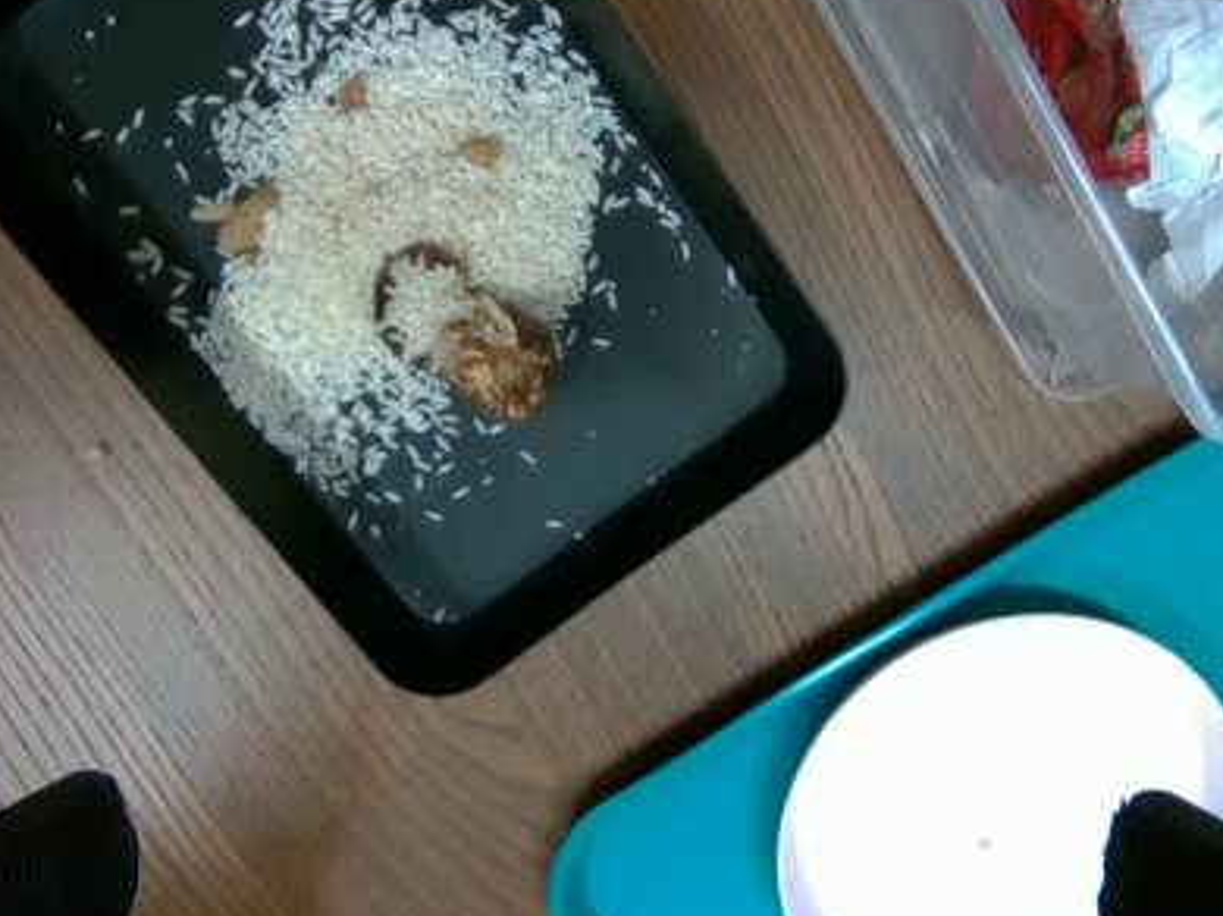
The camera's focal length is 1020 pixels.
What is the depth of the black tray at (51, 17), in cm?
33.9
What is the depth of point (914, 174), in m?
0.353
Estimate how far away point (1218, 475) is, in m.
0.387
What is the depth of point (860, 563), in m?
0.386
